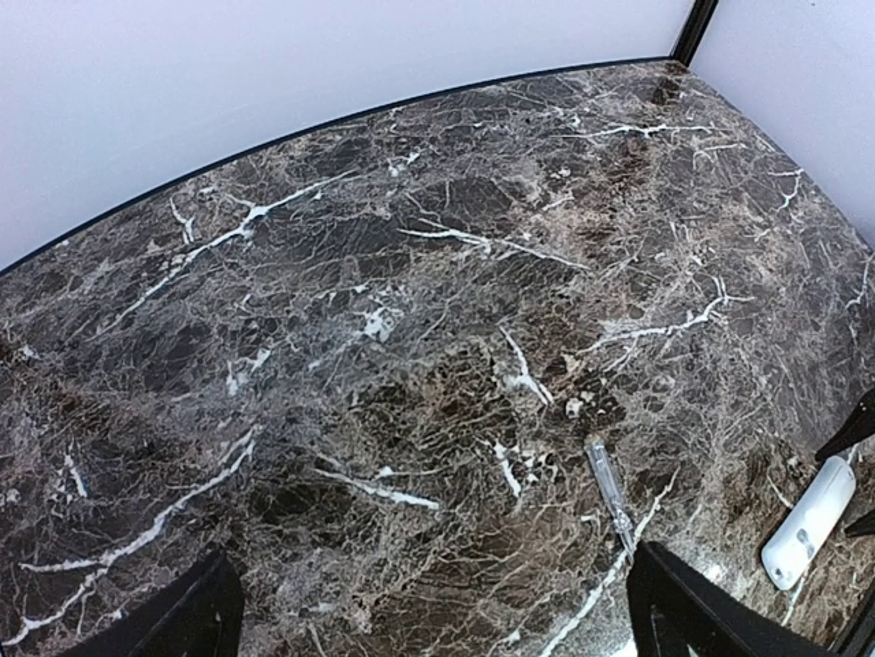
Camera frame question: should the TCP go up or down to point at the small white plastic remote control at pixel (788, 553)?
Down, as the camera sees it.

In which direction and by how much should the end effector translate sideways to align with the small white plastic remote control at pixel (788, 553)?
Estimate: 27.8 centimeters to the right.

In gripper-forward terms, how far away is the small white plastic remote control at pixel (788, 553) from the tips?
Close to 10.6 centimeters.

